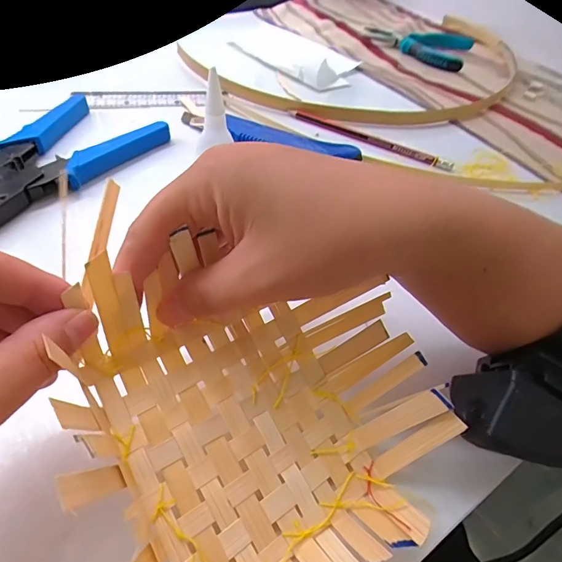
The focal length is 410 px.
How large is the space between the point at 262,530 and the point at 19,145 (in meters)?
0.328

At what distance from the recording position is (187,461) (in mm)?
173

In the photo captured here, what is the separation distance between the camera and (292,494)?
18.0 centimetres

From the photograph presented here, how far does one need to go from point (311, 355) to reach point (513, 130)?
35.0 cm

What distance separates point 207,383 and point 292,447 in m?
0.049

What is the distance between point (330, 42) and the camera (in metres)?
0.554

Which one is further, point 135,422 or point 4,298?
point 135,422

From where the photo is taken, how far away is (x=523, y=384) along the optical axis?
170 mm

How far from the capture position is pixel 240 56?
1.653 feet

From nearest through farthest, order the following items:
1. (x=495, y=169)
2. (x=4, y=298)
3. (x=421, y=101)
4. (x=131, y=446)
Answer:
(x=4, y=298), (x=131, y=446), (x=495, y=169), (x=421, y=101)

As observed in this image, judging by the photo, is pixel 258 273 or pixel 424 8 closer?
pixel 258 273

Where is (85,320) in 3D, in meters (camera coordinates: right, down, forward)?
(-0.077, 0.016, 0.162)

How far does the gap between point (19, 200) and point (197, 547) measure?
0.254 m

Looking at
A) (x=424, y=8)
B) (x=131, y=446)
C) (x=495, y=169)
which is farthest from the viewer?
(x=424, y=8)

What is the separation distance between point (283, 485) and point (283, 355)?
0.059 meters

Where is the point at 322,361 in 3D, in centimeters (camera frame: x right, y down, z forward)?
(2.1, 4.1, 20.8)

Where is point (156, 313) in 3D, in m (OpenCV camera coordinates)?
(-0.057, 0.015, 0.186)

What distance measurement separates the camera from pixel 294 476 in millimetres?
184

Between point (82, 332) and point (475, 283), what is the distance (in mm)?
157

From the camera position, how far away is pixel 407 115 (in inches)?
17.85

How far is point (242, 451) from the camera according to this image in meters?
0.182

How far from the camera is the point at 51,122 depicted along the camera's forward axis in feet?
1.147
